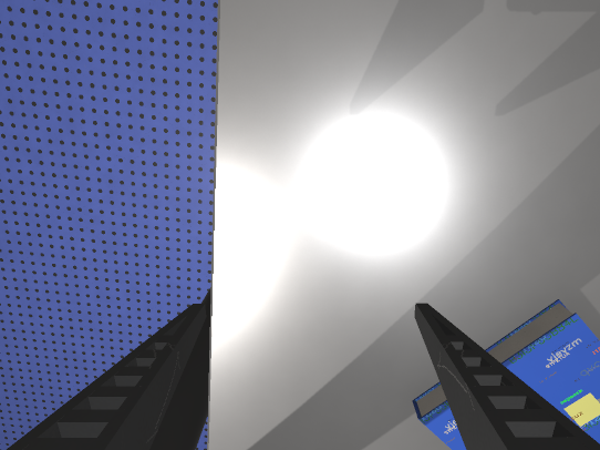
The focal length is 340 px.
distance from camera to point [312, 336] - 253 millimeters
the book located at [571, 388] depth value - 237 millimeters
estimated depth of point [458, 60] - 186 millimeters
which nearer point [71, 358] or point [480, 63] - point [480, 63]
